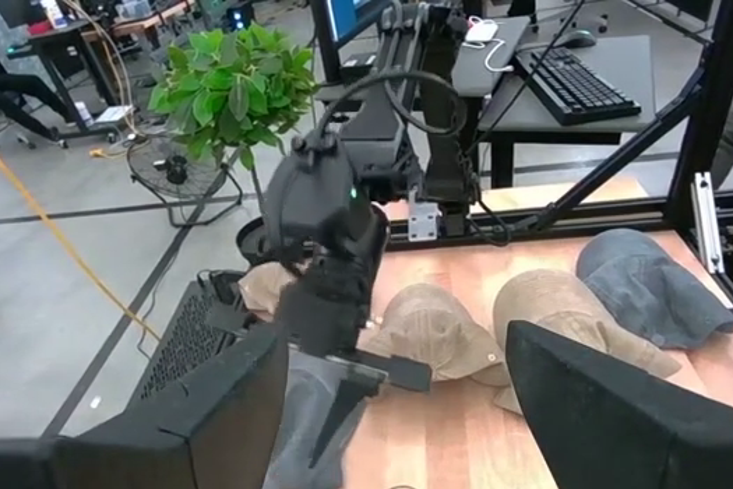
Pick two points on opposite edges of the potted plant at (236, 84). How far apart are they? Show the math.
Actual size ~ 18.9 cm
Edge pixels: (199, 160), (264, 28)
Apparent size = sqrt((264 - 199)**2 + (160 - 28)**2) = 147 px
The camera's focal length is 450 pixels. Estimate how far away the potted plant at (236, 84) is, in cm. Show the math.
Depth = focal length * actual size / apparent size = 450 * 18.9 / 147 = 57.9 cm
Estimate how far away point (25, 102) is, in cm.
446.0
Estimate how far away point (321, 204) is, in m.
0.313
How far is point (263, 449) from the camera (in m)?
0.088
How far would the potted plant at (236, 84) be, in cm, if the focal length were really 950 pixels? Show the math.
Depth = focal length * actual size / apparent size = 950 * 18.9 / 147 = 122.1 cm
